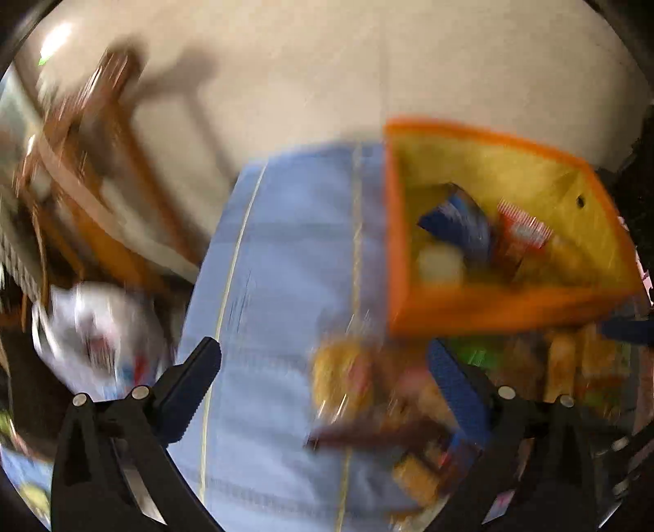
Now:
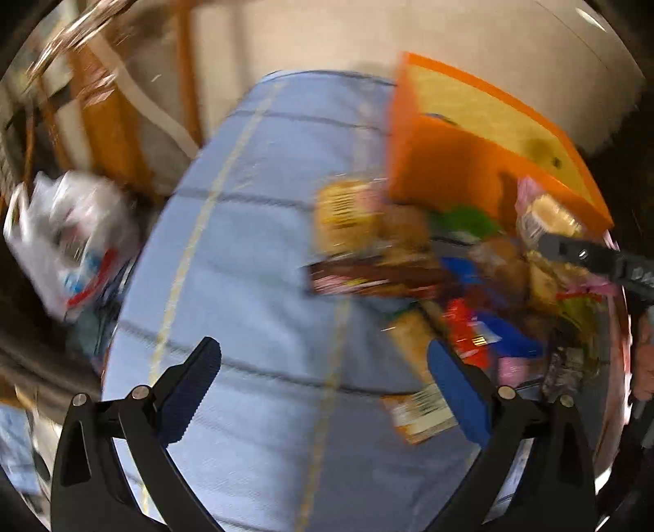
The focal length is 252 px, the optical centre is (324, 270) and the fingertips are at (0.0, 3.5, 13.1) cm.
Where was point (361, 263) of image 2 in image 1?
[360, 425]
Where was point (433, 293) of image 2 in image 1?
[431, 440]
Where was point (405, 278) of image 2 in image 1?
[402, 433]
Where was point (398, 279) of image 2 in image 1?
[395, 436]
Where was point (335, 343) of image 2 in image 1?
[341, 483]
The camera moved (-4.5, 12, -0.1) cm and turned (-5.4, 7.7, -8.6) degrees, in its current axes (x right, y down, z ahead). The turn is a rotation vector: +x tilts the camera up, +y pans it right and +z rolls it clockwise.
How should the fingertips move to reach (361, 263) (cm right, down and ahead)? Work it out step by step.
Match in image 1: (360, 425)
Lens distortion: too large to triangulate
Estimated depth ≈ 20.1 cm
Right of the camera = (x - centre x) × depth / focal length = (361 - 324) × 20.1 / 252 = 3.0 cm
Down from the camera = (y - centre y) × depth / focal length = (263 - 270) × 20.1 / 252 = -0.6 cm
Offset = (right, down, depth) - fingertips = (3.0, -0.6, 20.1) - (0.0, 3.5, 13.1) = (3.0, -4.1, 7.0) cm
Between the fingers? no
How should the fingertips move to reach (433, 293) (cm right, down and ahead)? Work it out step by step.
Match in image 1: (431, 440)
Lens distortion: too large to triangulate
Estimated depth ≈ 19.7 cm
Right of the camera ≈ 9.2 cm
Down from the camera ≈ 1.9 cm
Offset = (right, down, depth) - fingertips = (9.2, 1.9, 19.7) - (0.0, 3.5, 13.1) = (9.2, -1.6, 6.6) cm
Between the fingers? no
